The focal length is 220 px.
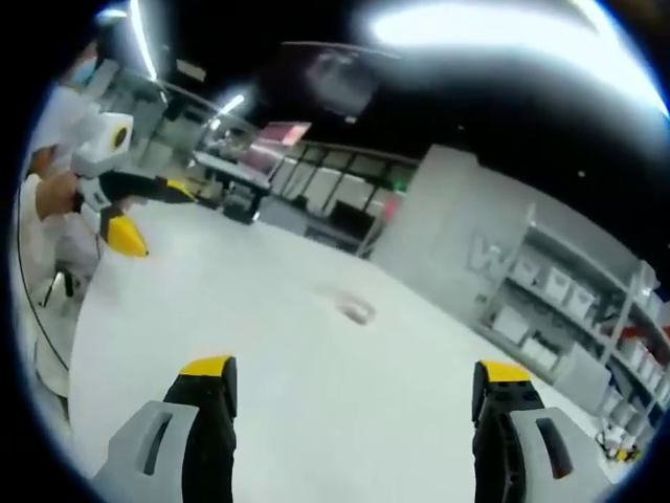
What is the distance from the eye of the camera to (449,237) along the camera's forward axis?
2680mm

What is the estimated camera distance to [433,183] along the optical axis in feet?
9.250

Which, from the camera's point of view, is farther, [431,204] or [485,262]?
[431,204]

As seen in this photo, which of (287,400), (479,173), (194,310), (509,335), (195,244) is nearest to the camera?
(287,400)

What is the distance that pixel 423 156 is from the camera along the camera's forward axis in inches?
128.77

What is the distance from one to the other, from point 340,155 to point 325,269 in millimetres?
4382

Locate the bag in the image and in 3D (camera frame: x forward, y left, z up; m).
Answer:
[358,308], at (0.406, -0.018, -0.089)

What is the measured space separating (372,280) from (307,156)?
15.777 feet

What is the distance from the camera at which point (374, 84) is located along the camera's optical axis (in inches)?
21.77

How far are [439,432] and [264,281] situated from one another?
0.335 metres

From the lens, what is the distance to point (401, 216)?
9.833 feet

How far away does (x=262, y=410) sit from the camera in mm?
131

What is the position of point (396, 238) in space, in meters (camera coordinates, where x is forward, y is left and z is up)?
(2.990, -0.645, 0.305)

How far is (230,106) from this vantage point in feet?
11.256

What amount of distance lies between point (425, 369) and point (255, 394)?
0.959 ft

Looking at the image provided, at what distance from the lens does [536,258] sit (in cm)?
188.1

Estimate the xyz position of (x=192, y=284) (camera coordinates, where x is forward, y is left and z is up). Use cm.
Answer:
(21.9, 19.0, -2.9)

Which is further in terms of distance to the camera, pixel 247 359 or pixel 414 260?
pixel 414 260
